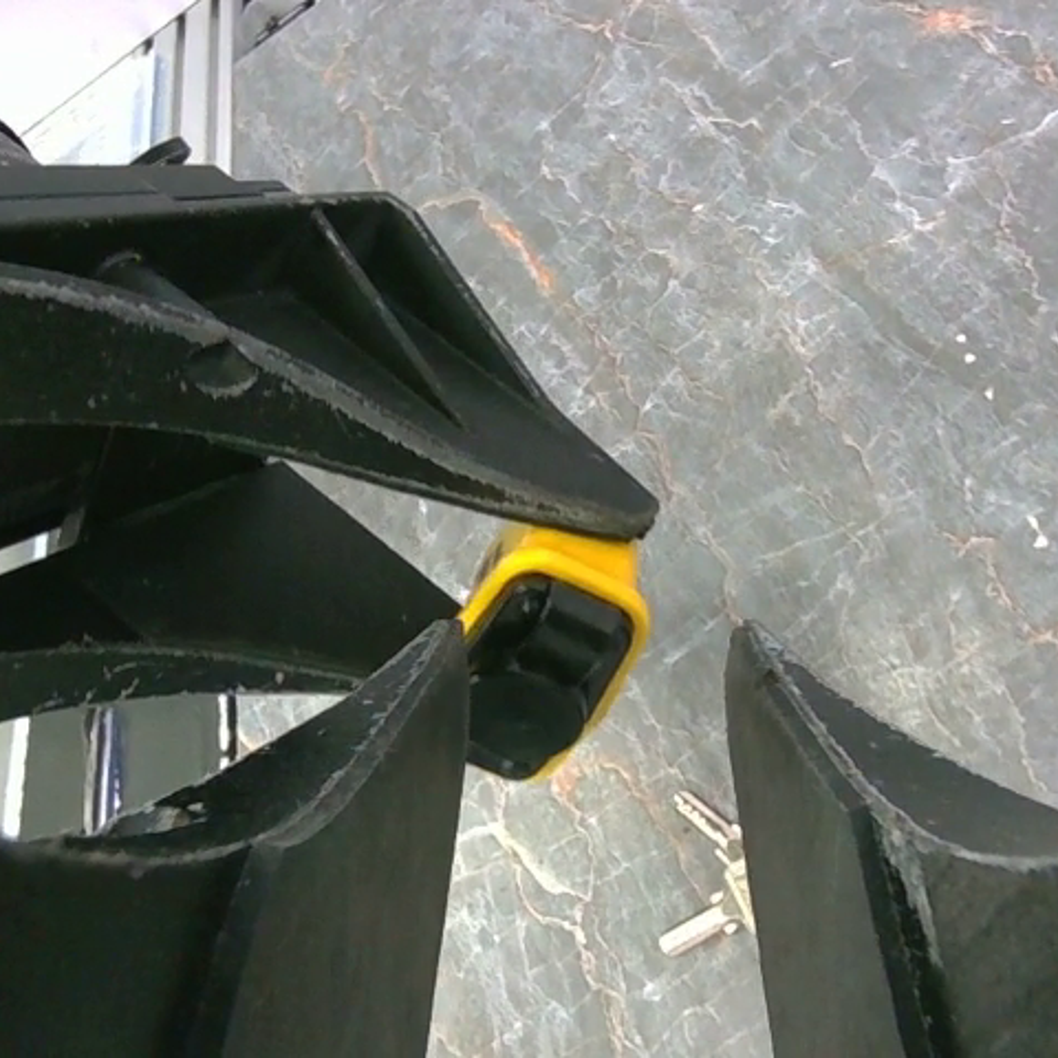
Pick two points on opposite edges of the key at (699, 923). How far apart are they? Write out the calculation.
Real span: about 2.1 cm
Edge pixels: (660, 941), (729, 911)
Apparent span = sqrt((729 - 660)^2 + (941 - 911)^2) = 75 px
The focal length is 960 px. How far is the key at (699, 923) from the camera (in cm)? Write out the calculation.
Depth = focal length * real span / apparent span = 960 * 2.1 / 75 = 26.9 cm
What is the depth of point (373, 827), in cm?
8.4
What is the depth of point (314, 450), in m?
0.144
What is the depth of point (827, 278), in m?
0.311
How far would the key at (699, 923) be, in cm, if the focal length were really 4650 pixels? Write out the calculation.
Depth = focal length * real span / apparent span = 4650 * 2.1 / 75 = 130.2 cm
